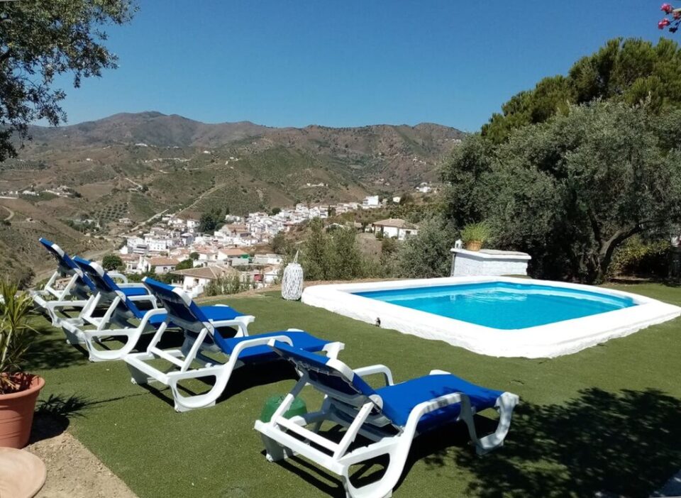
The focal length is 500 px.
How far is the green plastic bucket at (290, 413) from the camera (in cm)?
377.9
